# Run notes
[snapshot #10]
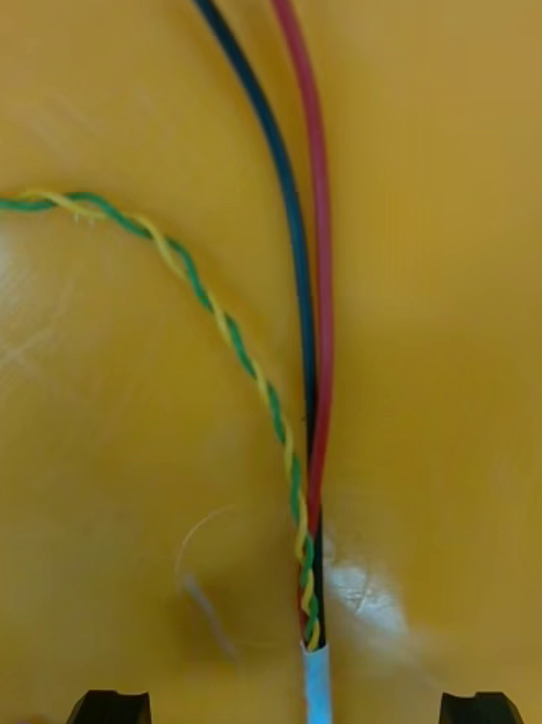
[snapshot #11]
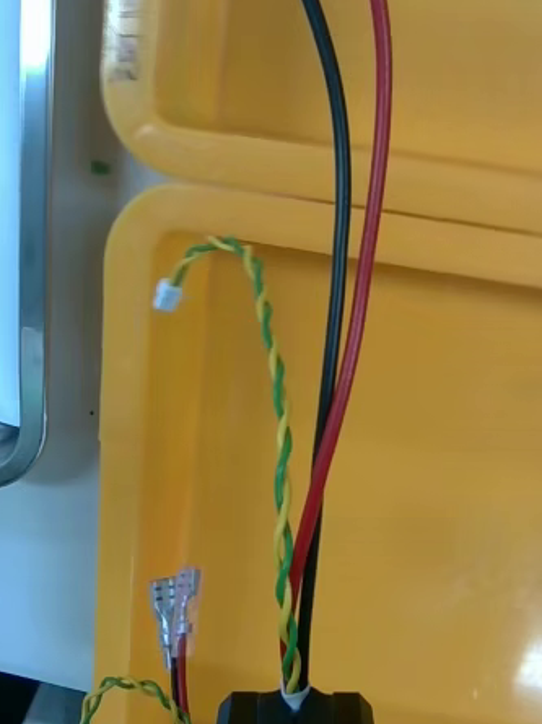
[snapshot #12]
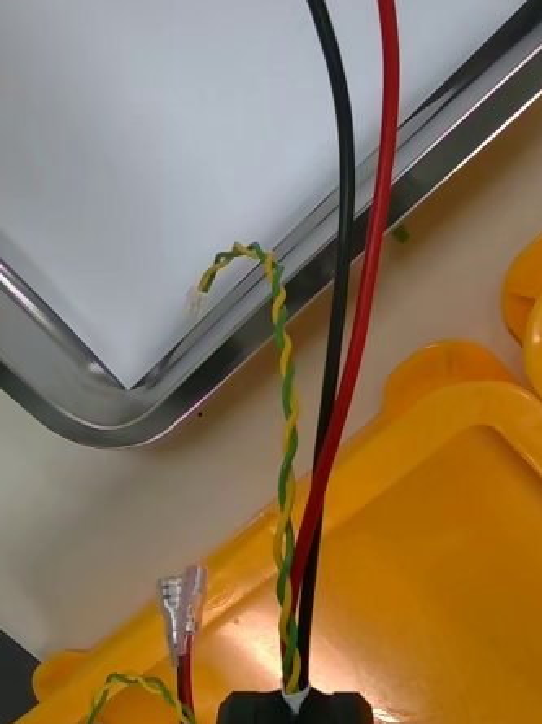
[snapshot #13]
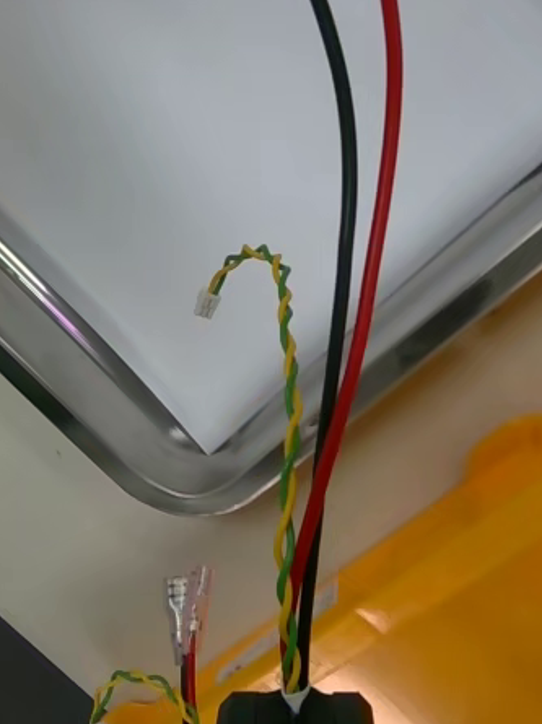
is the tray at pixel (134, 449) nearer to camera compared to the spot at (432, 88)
no
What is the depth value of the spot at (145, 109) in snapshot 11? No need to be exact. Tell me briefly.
I'd say 20 centimetres.
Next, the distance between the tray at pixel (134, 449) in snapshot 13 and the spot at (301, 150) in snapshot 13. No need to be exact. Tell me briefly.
13 centimetres
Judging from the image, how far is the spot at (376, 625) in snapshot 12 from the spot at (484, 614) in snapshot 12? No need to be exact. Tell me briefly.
Around 5 centimetres, point to point.
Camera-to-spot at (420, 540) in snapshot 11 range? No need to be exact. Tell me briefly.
Maybe 30 centimetres.
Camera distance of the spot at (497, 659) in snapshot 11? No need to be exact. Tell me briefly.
Looks like 31 centimetres.
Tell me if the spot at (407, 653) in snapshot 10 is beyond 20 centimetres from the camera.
no
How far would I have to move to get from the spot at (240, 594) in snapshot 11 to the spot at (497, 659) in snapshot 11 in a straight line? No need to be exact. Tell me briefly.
About 13 centimetres.
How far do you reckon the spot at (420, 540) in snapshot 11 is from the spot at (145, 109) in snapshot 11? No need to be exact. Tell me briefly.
Around 22 centimetres, point to point.
